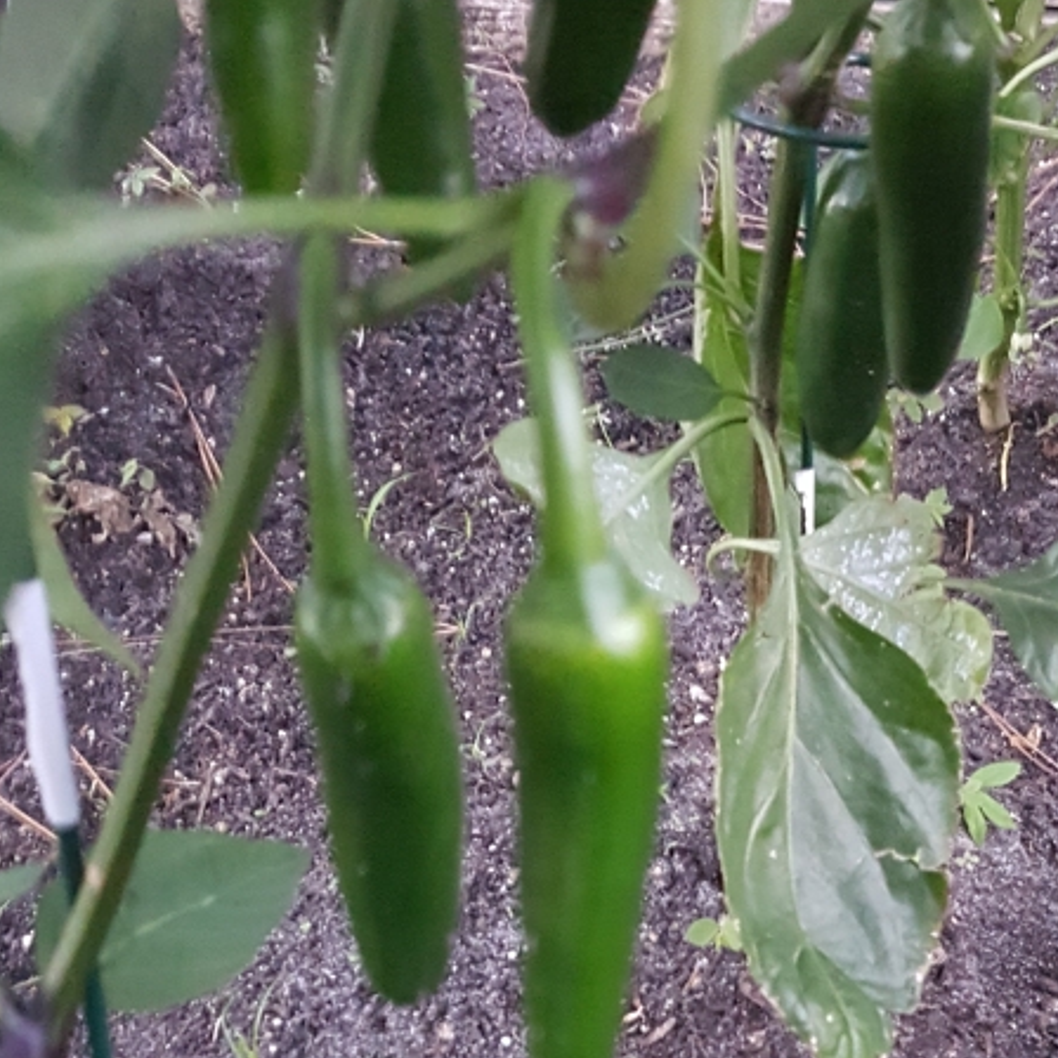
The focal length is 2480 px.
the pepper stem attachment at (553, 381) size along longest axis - 1.9 inches.
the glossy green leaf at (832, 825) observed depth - 23.2 inches.
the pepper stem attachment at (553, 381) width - 0.2 inches.
